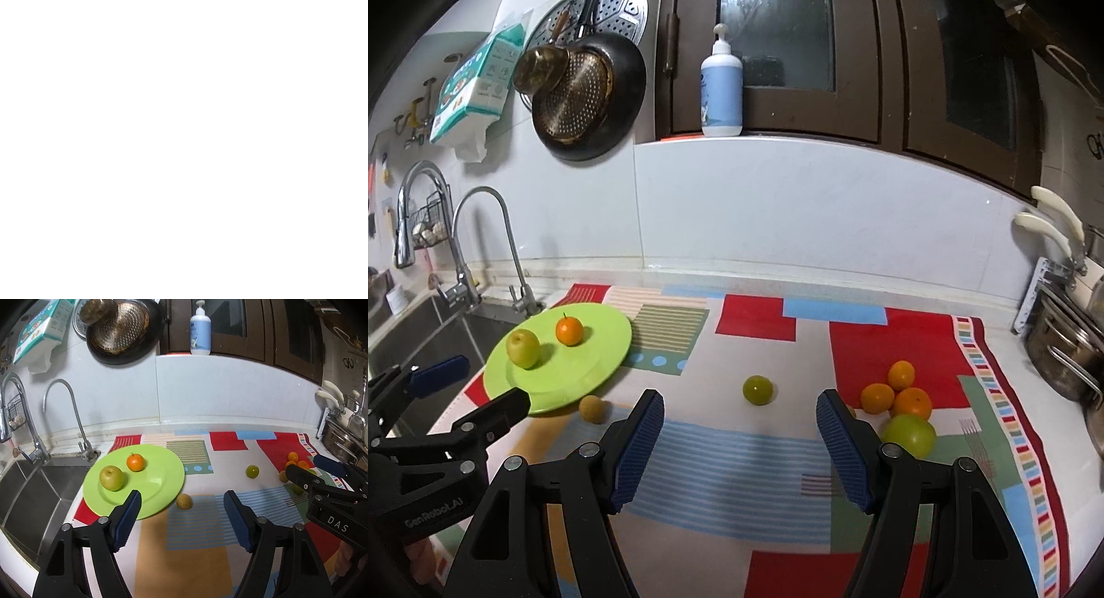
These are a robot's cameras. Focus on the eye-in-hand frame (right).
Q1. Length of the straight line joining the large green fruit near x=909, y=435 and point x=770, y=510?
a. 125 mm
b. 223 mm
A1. a

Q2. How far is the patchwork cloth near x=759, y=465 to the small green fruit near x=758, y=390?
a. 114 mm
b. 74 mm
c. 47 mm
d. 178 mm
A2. b

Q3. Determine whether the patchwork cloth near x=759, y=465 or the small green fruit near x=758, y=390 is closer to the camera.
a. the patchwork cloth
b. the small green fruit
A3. a

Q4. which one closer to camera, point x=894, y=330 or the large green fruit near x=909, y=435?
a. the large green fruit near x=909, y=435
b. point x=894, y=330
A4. a

